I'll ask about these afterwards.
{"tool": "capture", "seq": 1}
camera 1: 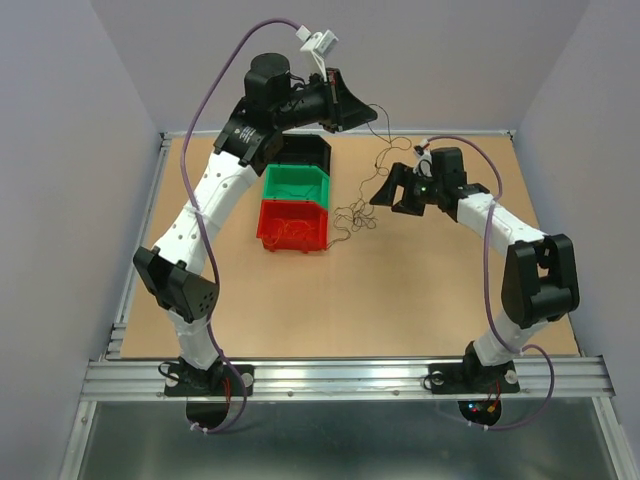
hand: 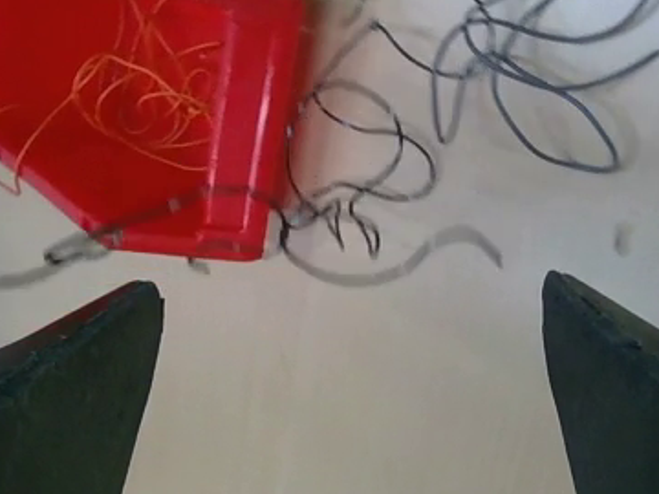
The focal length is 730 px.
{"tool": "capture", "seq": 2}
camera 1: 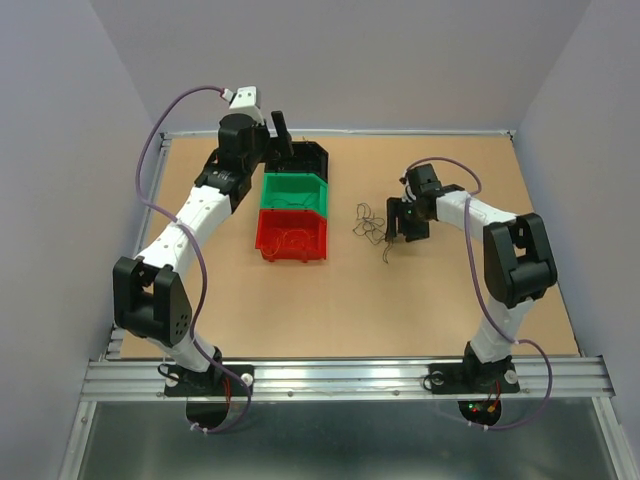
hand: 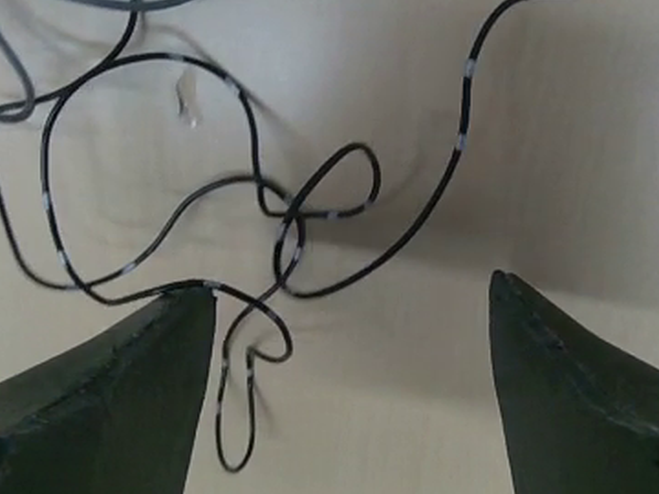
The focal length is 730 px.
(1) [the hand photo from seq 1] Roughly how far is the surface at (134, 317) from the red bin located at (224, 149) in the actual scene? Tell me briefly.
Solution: Roughly 0.179 metres.
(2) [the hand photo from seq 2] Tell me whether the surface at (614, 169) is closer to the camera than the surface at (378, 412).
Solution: yep
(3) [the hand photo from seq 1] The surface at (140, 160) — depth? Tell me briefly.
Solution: The camera is 0.381 metres from the surface at (140, 160).
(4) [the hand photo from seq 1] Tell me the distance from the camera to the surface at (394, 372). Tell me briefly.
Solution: Its depth is about 0.318 metres.
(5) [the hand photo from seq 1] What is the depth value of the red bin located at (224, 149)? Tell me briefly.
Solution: Roughly 0.305 metres.
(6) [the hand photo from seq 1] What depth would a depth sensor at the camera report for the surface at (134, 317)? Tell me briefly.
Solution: 0.135 metres, roughly.
